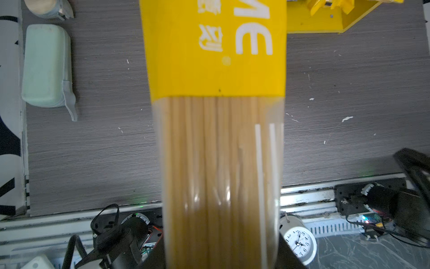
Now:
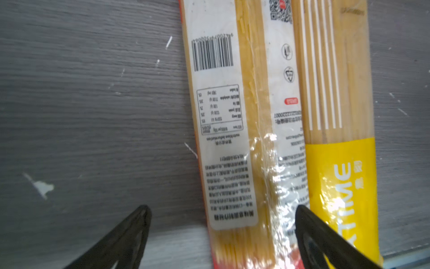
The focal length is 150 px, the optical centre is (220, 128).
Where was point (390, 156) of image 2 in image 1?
[291, 140]
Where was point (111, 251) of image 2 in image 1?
on the gripper
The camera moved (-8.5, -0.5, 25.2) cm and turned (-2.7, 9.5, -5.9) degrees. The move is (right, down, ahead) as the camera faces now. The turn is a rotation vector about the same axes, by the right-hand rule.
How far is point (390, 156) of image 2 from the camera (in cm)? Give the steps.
Same point in image 1: (291, 140)
Lens distortion: small
With the camera's turn undone = (291, 140) rotated by (2.7, -9.5, 5.9) degrees = (261, 138)
Parallax in x = 261 - 390 = -129 px
Pixels from centre = 261 - 220 = 41 px
Depth = (focal length · move right - pixels from centre · move ahead) / parallax = (150 · (-8.5) - 41 · 25.2) / (-129) = (-1275 - 1033.2) / (-129) = -2308.2 / (-129) = 17.9 cm
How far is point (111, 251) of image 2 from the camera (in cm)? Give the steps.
Same point in image 1: it moves with the camera, so can't triangulate
Estimated depth ≈ 6.6 cm
